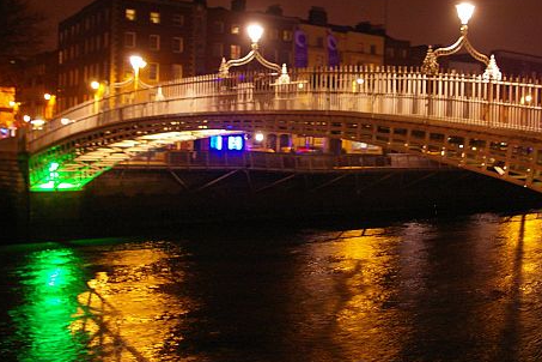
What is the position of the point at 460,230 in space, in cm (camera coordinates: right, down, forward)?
(874, 231, 3302)

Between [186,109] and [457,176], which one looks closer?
[186,109]

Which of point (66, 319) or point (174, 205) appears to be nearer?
point (66, 319)

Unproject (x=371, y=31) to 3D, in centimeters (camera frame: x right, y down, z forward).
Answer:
(1017, -1514, 7229)

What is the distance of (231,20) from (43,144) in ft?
114

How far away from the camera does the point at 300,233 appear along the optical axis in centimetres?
3188

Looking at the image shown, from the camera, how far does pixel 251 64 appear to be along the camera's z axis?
5876 centimetres

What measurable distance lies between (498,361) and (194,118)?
1304 centimetres

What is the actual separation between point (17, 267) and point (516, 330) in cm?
1588

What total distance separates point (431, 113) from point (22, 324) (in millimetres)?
10591

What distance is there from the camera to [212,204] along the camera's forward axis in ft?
115

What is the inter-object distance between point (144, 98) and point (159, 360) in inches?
606

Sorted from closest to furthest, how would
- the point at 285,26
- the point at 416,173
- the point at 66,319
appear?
1. the point at 66,319
2. the point at 416,173
3. the point at 285,26

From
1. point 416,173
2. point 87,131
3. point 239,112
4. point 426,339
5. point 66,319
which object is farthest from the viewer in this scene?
point 416,173

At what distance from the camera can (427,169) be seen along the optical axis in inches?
1652

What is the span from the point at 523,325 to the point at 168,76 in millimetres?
47553

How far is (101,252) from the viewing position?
89.4 feet

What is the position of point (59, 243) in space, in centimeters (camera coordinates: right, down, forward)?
(-821, 241, 2968)

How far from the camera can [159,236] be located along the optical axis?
3058 centimetres

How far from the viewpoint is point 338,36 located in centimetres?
6919

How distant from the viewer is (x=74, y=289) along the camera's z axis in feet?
69.6

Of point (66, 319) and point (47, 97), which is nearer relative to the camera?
point (66, 319)

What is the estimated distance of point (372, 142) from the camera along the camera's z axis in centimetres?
1660
